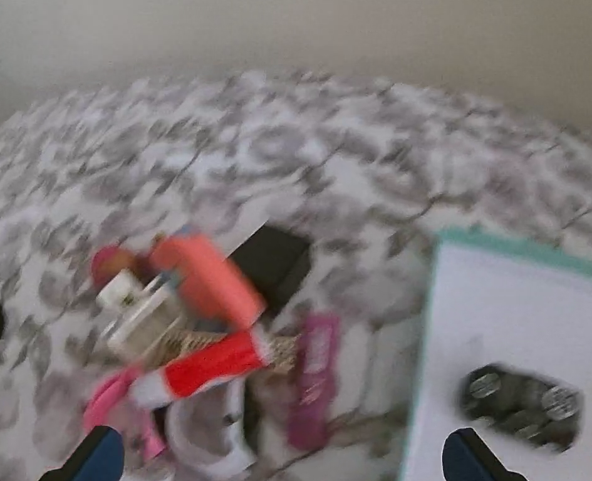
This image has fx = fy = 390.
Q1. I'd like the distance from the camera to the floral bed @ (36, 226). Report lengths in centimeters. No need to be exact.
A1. 34 cm

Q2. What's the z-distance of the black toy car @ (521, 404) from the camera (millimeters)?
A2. 153 mm

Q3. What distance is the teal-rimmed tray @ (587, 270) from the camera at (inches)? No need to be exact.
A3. 8 in

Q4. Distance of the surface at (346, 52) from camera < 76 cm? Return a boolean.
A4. true

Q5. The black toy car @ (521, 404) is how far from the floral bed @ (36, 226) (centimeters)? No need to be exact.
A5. 44 cm

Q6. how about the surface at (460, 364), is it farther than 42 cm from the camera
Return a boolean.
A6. false

